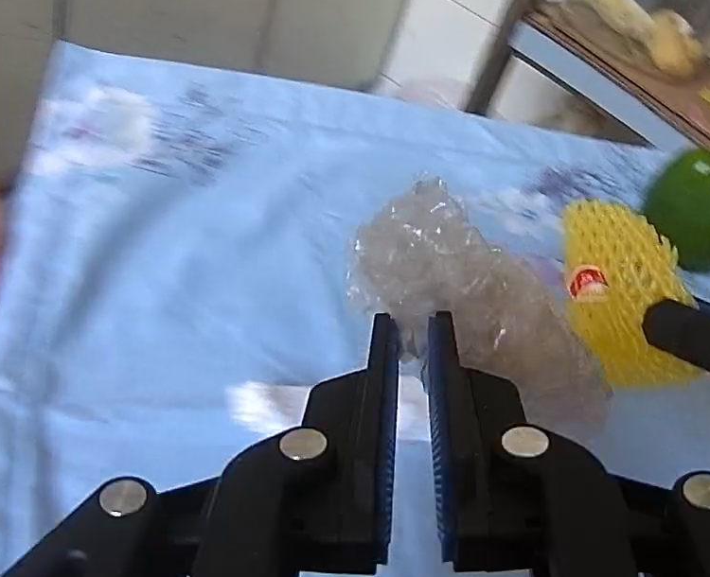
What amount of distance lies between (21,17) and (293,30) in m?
0.53

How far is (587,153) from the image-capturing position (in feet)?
1.44

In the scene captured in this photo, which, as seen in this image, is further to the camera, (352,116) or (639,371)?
(352,116)

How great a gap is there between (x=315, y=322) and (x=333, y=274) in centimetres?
3.3

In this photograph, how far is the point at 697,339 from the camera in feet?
0.58

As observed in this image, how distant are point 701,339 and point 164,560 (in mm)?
177

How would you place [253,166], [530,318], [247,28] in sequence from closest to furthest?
1. [530,318]
2. [253,166]
3. [247,28]

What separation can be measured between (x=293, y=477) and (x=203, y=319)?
19.4cm

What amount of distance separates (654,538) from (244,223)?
0.880ft

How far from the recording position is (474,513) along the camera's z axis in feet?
0.24

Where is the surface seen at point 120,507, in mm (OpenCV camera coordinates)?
(-32, 30, 71)

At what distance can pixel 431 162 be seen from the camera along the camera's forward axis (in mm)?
386

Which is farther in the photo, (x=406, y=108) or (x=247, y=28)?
(x=247, y=28)

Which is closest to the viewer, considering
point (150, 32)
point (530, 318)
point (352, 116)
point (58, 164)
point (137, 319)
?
point (530, 318)

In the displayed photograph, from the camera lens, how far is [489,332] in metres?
0.16

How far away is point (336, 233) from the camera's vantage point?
32.3 cm

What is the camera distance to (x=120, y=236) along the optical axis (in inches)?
10.72

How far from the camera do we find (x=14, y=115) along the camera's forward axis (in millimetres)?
743

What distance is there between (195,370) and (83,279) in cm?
6.6

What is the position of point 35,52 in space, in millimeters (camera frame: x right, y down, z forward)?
(-466, -311, 696)

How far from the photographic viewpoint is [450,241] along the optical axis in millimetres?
165

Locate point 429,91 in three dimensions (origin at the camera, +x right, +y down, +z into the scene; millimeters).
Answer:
(146, -391, 1112)

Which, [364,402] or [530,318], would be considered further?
[530,318]
